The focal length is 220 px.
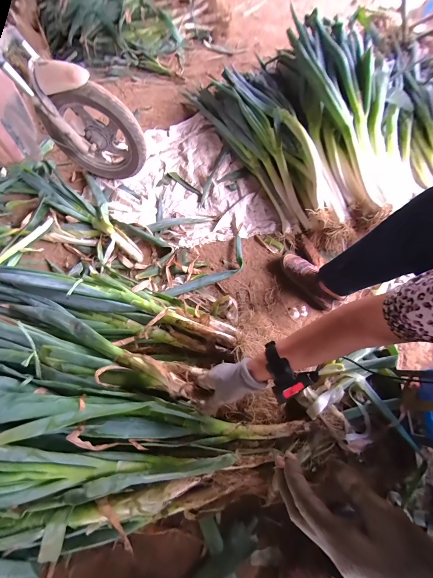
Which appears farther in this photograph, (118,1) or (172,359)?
(118,1)

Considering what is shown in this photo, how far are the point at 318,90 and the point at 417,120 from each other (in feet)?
1.501

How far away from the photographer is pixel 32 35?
54.19 inches

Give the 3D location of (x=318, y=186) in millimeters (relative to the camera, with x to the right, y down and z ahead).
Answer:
(344, -346, 758)

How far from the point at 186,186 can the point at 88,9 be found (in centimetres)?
138.7

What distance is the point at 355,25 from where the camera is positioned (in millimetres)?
864

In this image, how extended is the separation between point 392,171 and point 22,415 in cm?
129.8

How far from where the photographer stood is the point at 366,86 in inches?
30.01

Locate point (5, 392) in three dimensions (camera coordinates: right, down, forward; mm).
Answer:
(-486, 239, 517)

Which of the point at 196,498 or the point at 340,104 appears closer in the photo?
the point at 196,498

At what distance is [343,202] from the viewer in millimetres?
703

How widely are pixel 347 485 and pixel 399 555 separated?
0.152ft

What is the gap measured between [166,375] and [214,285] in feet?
1.187

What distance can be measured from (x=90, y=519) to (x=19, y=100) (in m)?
1.259

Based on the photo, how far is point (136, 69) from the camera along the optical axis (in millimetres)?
1332

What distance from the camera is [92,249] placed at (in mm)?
868

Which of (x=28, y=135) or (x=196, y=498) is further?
(x=28, y=135)

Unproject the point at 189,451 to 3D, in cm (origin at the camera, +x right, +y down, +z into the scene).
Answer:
(-5.8, 34.8, 48.1)

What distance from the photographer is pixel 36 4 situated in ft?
4.388

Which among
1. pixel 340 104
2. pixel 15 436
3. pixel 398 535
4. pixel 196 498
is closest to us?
pixel 398 535

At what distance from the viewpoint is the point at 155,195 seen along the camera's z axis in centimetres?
96.1

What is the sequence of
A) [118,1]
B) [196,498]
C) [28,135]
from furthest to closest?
1. [118,1]
2. [28,135]
3. [196,498]

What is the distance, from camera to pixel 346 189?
0.714m
